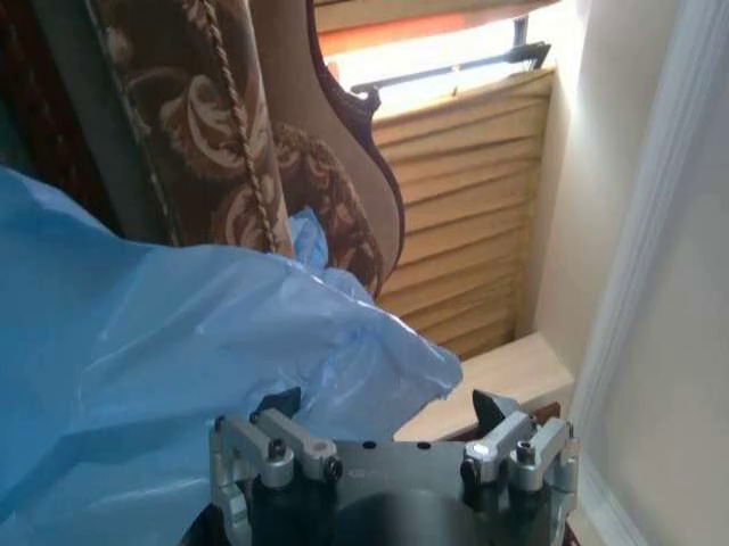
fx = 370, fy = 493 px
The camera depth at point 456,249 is 2.8m.
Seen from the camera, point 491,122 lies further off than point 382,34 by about 0.5m.
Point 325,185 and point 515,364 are 2.1m apart.
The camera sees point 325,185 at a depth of 1.4m.
